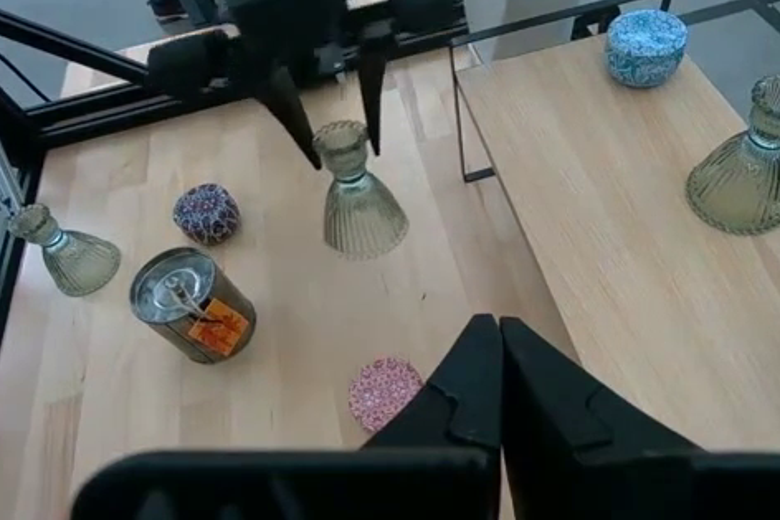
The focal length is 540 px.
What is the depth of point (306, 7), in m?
0.27
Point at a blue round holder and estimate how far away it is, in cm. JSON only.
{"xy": [645, 32], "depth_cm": 42.1}
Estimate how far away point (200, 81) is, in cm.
31.8
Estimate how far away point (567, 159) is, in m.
0.41
